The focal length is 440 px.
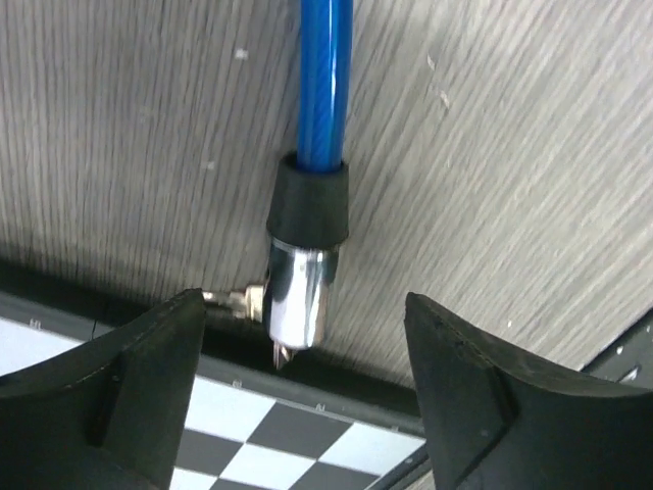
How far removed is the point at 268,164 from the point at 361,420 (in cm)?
11.2

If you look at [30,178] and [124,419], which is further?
[30,178]

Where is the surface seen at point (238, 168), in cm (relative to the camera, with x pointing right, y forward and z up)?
(-2.7, 13.4, 2.3)

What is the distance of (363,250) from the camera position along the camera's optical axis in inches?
6.06

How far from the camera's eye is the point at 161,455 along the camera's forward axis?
110 mm

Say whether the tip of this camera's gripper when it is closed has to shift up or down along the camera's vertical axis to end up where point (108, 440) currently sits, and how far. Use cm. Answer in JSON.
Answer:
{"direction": "down", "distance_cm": 1.8}

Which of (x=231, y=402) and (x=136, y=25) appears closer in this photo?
(x=136, y=25)

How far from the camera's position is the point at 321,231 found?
0.401 ft

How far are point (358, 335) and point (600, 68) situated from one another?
0.12 m

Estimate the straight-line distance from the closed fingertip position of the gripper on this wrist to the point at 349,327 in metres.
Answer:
0.04

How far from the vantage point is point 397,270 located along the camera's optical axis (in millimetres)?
160

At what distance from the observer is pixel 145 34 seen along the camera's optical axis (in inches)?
4.36

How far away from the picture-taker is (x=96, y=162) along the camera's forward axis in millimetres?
132

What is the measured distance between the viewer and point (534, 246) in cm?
15.4

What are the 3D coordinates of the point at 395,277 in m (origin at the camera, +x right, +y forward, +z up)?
(0.025, 0.162, -0.012)

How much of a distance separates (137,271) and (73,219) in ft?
0.09

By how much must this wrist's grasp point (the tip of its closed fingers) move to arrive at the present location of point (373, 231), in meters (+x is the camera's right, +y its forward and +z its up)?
(0.024, 0.000, 0.023)

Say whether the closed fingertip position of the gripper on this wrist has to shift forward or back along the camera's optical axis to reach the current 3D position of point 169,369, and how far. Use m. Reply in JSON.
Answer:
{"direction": "back", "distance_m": 0.033}

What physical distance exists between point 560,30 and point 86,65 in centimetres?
12.4

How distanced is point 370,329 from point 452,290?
36mm

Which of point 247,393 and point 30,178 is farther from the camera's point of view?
point 247,393

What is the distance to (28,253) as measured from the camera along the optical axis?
0.15 m

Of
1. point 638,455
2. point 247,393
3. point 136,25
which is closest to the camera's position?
point 638,455

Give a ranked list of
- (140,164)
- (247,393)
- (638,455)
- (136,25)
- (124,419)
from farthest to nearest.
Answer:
(247,393) > (140,164) > (136,25) > (124,419) > (638,455)

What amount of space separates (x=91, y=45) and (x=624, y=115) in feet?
0.48

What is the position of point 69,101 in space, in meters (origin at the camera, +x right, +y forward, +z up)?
(-0.072, 0.120, 0.040)

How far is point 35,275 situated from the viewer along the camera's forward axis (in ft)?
0.50
